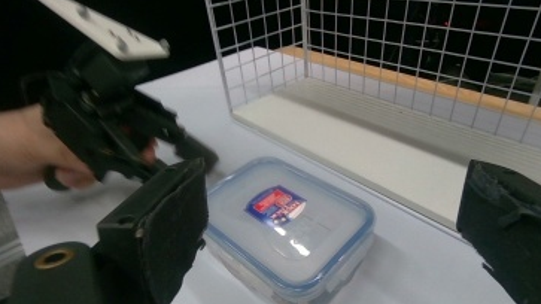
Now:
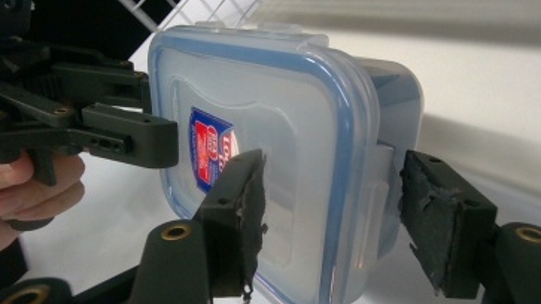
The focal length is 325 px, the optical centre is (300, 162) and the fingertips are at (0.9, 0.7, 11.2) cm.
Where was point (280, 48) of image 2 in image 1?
[368, 90]
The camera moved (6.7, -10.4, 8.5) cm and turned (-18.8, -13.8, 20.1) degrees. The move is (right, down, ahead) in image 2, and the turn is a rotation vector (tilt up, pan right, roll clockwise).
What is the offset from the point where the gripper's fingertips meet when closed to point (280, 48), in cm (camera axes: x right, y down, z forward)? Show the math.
Same point in image 1: (368, 90)
Lens distortion: small
Corrected for the turn = (368, 90) rotated by (18.8, 13.8, -20.1) degrees = (414, -87)
Parallax in y = -87 − 48 = -135 px
Pixels from centre = -87 − 162 = -249 px
Depth = (focal length × move down − pixels from centre × move ahead) / parallax = (325 × (-10.4) − (-249) × 8.5) / (-135) = (-3380 − (-2116.5)) / (-135) = -1263.5 / (-135) = 9.4 cm
Right of the camera = (x − centre x) × depth / focal length = (280 − 300) × 9.4 / 325 = -0.6 cm
Down from the camera = (y − centre y) × depth / focal length = (48 − 162) × 9.4 / 325 = -3.3 cm
Offset = (right, down, depth) − fingertips = (-0.6, -3.3, 9.4) − (0.9, 0.7, 11.2) = (-1.5, -4.0, -1.8) cm
Is that point where the fingertips would close? no
